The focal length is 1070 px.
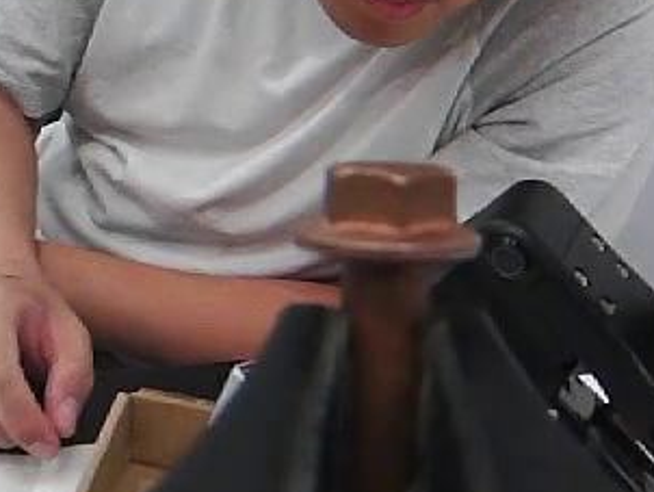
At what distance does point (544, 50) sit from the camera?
587mm

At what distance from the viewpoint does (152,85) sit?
2.243 ft

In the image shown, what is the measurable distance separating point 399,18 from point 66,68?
10.59 inches

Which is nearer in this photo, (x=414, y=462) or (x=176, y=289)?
(x=414, y=462)

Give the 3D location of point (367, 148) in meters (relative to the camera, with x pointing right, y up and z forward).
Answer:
(0.025, 0.060, 0.658)

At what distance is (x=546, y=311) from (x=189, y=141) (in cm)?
41.5

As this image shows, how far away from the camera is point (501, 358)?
0.342 feet

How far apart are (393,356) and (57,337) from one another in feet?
1.543

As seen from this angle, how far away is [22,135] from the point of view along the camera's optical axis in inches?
27.58

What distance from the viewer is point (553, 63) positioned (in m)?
0.587

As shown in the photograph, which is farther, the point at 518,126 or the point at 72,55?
the point at 72,55

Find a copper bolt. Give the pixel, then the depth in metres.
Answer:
[388, 213], 0.112 metres

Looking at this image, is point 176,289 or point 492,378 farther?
point 176,289

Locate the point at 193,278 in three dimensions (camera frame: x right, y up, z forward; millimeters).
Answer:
(-87, -20, 713)

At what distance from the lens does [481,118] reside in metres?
0.624

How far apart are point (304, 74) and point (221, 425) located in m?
0.565

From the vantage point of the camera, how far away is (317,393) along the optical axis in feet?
0.318

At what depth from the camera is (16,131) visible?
0.695m
